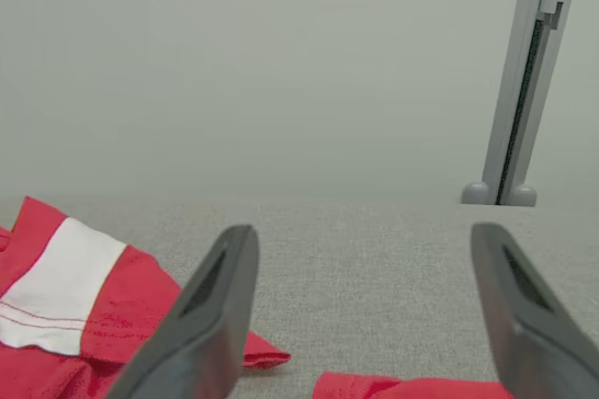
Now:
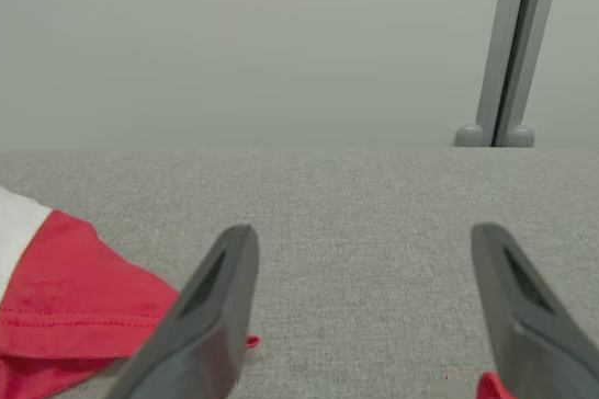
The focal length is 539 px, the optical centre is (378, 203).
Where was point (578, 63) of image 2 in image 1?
[576, 130]
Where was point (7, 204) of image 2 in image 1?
[91, 238]
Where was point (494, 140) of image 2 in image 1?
[498, 199]
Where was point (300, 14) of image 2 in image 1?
[324, 80]
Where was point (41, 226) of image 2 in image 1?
[118, 257]
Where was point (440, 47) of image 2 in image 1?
[449, 112]
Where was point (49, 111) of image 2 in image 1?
[92, 156]
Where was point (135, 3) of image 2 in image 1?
[178, 65]
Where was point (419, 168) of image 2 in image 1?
[426, 222]
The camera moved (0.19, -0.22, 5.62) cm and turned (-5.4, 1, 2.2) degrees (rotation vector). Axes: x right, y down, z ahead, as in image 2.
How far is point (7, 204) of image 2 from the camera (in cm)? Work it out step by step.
In image 1: (91, 238)
Lens distortion: too large to triangulate
Estimated depth ≈ 22.8 cm
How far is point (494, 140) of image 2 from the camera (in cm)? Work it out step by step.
In image 1: (498, 199)
Lens distortion: small
With the camera's turn undone = (498, 199) rotated by (5.4, -1, -2.2) degrees = (488, 144)
Shift in x = 488 - 494 = -6 px, too small to triangulate
Estimated depth ≈ 79.9 cm
